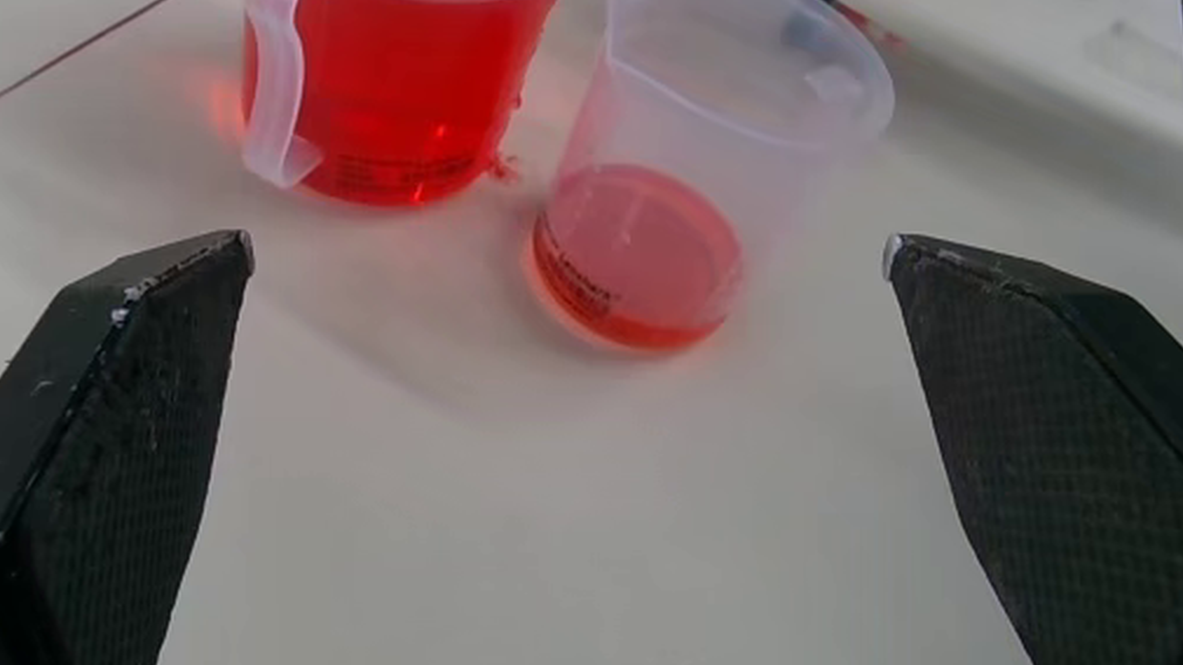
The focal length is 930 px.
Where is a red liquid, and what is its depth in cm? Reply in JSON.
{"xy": [638, 256], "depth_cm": 23.3}
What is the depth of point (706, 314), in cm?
25.1
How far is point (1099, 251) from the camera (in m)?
0.341
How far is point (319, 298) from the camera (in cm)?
24.6
